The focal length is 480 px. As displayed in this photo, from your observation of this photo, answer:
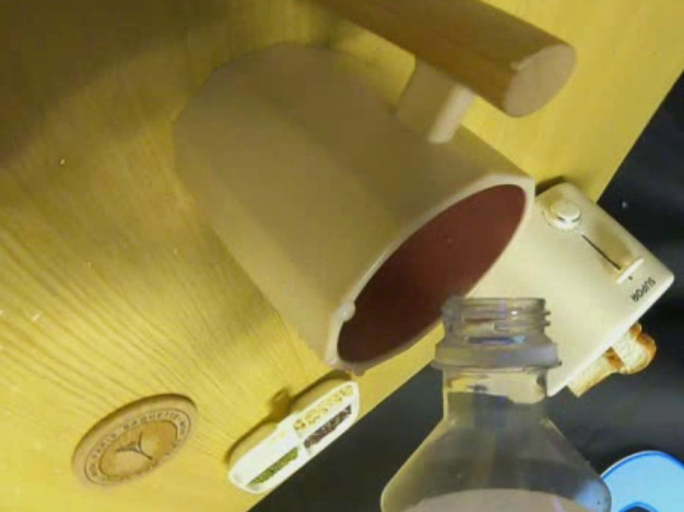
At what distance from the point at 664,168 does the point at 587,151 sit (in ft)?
2.309

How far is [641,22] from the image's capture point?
340mm

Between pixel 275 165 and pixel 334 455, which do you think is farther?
pixel 334 455

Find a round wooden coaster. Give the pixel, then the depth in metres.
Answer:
[136,441], 0.248 metres

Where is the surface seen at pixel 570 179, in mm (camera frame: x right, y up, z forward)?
(257, 114, 521)

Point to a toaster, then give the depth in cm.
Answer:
(591, 279), 38.8 cm

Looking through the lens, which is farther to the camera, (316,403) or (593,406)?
(593,406)

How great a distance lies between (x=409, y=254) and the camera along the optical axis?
16.8 cm

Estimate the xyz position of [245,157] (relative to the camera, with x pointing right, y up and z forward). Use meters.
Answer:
(-0.028, 0.032, 0.133)

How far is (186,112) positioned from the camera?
0.160m

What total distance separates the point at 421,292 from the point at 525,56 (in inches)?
4.03

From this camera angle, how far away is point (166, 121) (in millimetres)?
167

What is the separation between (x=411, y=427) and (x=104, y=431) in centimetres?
55.6

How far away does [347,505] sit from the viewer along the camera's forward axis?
2.038 feet

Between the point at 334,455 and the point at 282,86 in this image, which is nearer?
the point at 282,86

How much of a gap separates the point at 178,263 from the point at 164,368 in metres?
0.073

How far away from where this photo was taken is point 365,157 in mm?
114

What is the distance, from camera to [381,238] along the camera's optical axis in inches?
3.95

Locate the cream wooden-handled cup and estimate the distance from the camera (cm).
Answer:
[347,201], 10.9 cm

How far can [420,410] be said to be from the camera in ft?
2.297
